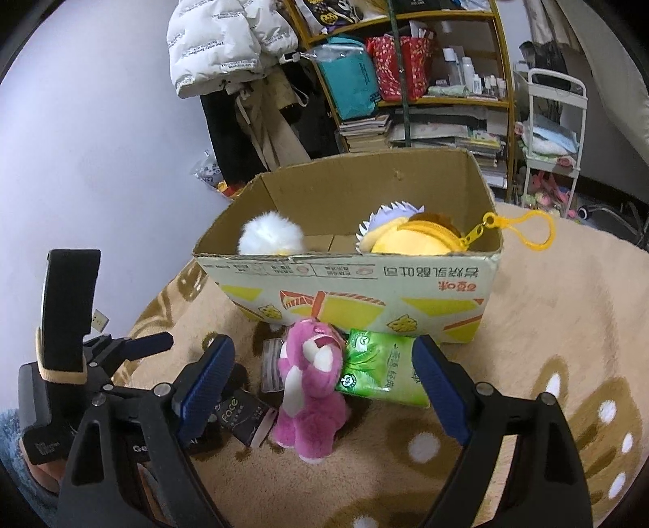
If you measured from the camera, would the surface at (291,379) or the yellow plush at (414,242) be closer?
The yellow plush at (414,242) is in front.
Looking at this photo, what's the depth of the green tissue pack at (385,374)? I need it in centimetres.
Estimated at 16.8 centimetres.
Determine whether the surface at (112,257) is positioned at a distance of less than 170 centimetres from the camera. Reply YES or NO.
YES.
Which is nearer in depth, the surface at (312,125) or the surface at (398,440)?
The surface at (398,440), by the look of it.
